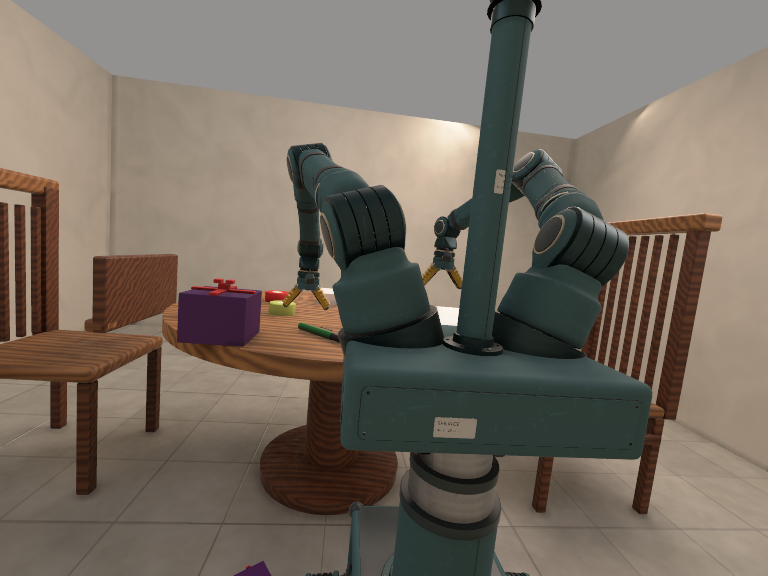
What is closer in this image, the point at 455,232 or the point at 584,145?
the point at 455,232

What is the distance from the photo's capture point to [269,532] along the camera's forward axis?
1303mm

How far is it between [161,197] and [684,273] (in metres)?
4.427

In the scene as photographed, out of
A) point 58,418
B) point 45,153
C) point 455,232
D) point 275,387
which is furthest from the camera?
point 45,153

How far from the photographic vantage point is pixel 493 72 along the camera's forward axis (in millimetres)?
483

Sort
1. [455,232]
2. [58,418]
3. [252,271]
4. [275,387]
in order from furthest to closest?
1. [252,271]
2. [275,387]
3. [58,418]
4. [455,232]

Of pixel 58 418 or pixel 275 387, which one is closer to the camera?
pixel 58 418

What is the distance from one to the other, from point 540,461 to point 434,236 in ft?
9.624

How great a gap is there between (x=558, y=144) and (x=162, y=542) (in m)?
4.819

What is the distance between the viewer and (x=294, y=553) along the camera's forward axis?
122.5 cm

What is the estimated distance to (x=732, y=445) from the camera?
7.441 feet

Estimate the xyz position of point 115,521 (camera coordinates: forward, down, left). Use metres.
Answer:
(1.286, 0.851, 0.979)

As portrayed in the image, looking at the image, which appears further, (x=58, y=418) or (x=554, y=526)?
(x=58, y=418)

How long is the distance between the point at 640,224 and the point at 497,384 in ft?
5.971

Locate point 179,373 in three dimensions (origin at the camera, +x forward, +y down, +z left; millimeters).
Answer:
(2689, 651, 1558)

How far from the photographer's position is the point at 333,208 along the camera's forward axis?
0.499m

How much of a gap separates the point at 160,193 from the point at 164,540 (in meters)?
3.583

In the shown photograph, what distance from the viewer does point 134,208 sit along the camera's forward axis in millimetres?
3782

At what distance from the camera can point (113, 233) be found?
12.431 feet

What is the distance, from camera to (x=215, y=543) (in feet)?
4.050

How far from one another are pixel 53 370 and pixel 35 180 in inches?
36.23

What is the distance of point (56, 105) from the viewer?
2987mm

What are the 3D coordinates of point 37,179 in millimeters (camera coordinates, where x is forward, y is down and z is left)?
(1620, -498, 1591)
